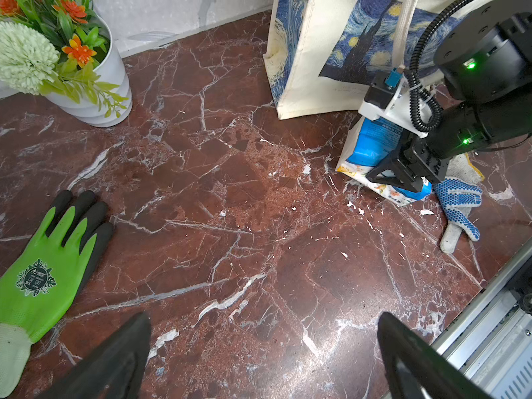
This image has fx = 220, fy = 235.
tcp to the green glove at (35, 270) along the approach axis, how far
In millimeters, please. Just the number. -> 165
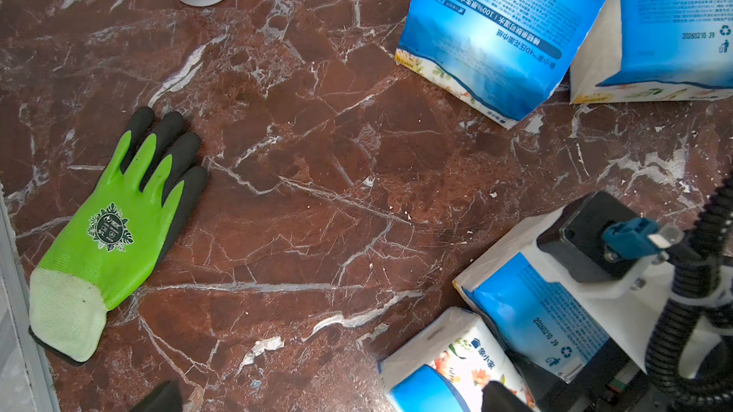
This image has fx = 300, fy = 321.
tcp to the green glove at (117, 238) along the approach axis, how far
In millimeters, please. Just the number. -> 194
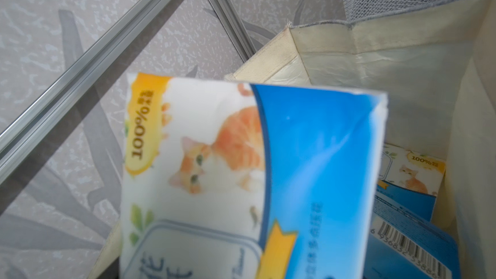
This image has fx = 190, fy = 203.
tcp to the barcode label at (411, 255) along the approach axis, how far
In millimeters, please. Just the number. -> 23
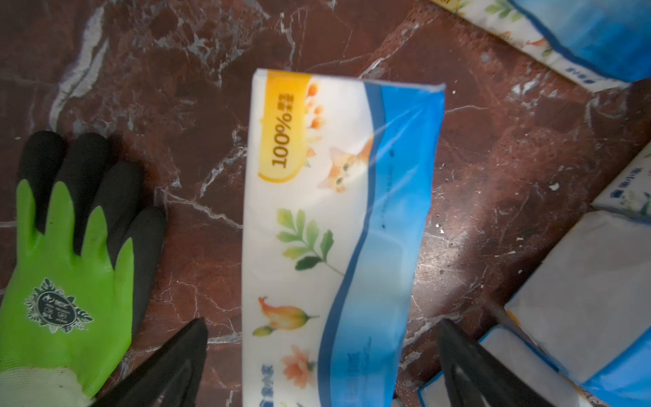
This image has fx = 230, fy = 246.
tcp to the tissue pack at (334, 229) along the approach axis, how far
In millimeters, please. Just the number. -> 6
